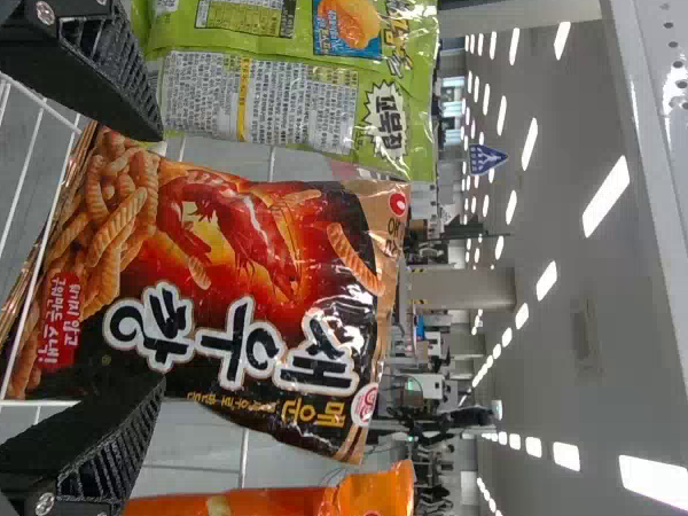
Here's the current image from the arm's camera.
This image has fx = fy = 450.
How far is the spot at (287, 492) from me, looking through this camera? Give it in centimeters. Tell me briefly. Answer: 24.1 cm or so.
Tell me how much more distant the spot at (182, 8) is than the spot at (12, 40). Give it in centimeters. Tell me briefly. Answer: Roughly 21.2 cm.
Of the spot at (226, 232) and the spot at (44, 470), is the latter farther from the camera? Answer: No
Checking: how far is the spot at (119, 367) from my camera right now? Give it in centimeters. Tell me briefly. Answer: Around 23.1 cm.
